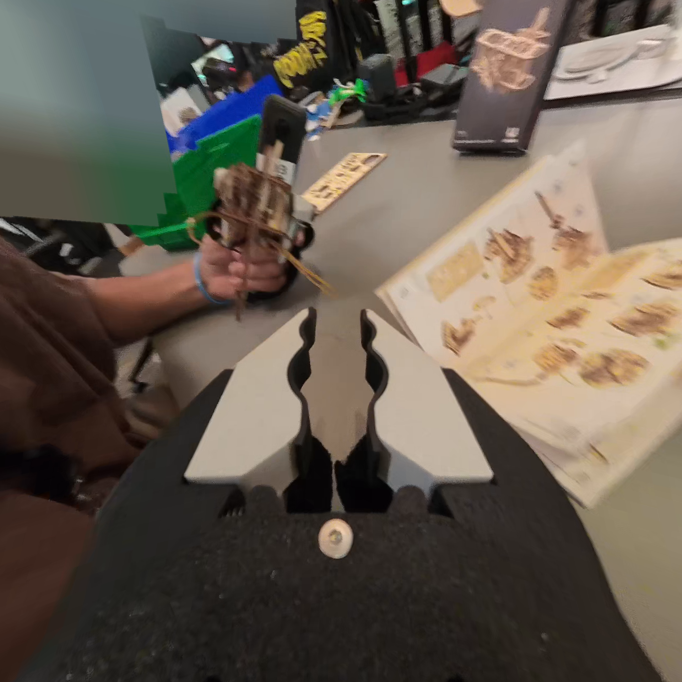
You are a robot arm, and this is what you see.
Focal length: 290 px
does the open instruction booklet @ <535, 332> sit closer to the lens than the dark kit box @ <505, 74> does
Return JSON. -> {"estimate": true}
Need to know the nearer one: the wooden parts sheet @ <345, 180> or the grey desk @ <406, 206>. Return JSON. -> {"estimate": "grey desk"}
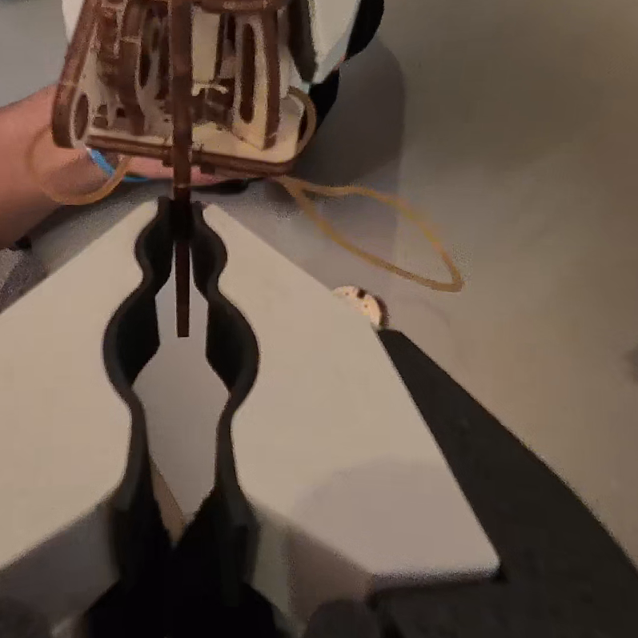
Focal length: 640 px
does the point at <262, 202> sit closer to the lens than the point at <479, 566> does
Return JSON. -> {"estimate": false}
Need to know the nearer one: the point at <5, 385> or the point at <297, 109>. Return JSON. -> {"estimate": "point at <5, 385>"}
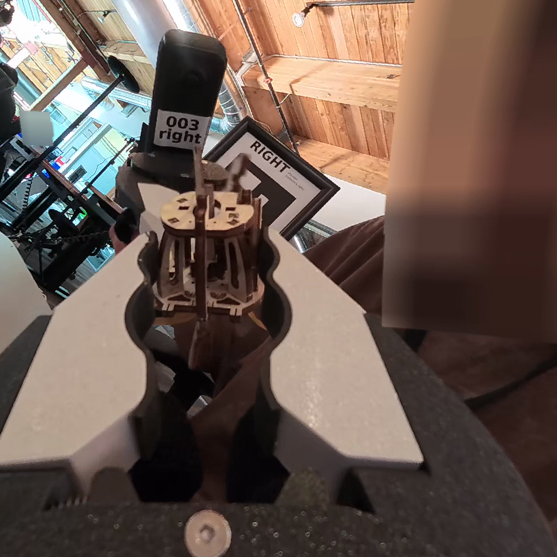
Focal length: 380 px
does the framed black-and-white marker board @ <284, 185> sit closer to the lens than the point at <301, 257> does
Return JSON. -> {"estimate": false}
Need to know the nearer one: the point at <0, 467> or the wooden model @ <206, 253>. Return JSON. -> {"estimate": "point at <0, 467>"}
